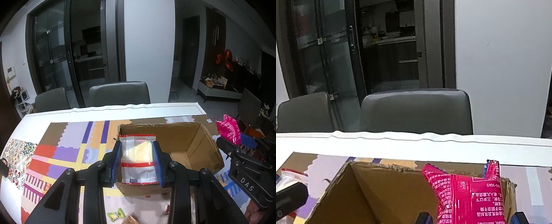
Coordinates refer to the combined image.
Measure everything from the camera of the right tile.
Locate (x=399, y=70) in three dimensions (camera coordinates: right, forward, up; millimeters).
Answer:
(-260, 3552, 691)

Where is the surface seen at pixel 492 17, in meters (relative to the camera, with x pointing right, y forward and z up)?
(0.404, 1.105, 0.566)

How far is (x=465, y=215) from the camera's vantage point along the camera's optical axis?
91 mm

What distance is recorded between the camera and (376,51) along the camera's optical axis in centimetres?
352.4

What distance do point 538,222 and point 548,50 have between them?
111.4 centimetres

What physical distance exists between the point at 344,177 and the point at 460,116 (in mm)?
430

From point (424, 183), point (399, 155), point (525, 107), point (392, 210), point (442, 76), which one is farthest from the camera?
point (442, 76)

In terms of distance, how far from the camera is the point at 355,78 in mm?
1648

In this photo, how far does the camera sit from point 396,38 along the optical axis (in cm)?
346.3

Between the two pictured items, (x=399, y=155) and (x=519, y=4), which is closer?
(x=399, y=155)

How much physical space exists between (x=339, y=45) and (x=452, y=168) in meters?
1.51

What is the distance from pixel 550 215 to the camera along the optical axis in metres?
0.30

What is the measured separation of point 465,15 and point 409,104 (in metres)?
0.77

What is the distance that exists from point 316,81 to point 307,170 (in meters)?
1.46

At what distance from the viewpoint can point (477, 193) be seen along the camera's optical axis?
9.9 centimetres

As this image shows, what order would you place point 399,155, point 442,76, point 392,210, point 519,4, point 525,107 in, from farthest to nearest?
point 442,76
point 525,107
point 519,4
point 399,155
point 392,210

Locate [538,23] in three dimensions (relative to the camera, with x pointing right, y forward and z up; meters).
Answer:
(0.660, 1.022, 0.558)

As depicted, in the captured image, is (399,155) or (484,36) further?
(484,36)

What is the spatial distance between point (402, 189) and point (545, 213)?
273 mm

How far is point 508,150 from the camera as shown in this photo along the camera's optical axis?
0.52 metres

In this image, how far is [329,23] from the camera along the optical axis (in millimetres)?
1561

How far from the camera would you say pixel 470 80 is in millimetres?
1310

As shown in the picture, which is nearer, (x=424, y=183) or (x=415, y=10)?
(x=424, y=183)
